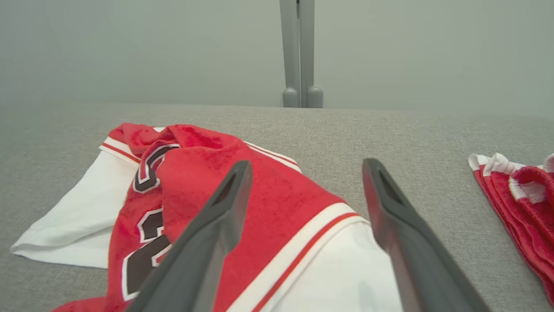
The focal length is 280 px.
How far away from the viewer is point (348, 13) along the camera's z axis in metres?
0.558

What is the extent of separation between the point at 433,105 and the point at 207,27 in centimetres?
56.0

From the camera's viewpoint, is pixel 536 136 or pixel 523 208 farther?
pixel 536 136

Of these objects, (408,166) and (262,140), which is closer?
(408,166)

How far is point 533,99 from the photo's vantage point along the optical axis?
1.984ft

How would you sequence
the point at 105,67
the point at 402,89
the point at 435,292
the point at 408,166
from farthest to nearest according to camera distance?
the point at 105,67 → the point at 402,89 → the point at 408,166 → the point at 435,292

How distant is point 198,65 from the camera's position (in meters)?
0.672

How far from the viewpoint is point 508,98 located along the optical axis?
0.615 meters

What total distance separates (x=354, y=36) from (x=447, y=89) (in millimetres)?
261

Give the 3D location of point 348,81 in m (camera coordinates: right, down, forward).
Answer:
(0.172, -0.179, 0.650)

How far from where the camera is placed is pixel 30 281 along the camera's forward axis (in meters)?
0.206

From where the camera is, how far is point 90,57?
0.692 meters

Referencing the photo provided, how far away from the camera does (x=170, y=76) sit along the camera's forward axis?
27.56 inches

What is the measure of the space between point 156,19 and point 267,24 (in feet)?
0.805

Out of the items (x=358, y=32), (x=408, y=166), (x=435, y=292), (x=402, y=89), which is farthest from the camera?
(x=402, y=89)

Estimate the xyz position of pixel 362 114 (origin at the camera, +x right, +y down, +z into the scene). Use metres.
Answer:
(0.109, -0.054, 0.350)

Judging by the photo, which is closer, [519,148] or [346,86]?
[519,148]

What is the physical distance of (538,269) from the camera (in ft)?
0.577

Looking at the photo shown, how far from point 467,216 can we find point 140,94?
2.514 feet

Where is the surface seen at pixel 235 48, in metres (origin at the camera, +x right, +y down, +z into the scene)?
(-0.095, -0.245, 0.634)

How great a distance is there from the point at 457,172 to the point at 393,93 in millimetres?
444

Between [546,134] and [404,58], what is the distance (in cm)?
35.3

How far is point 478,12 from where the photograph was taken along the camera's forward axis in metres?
0.514
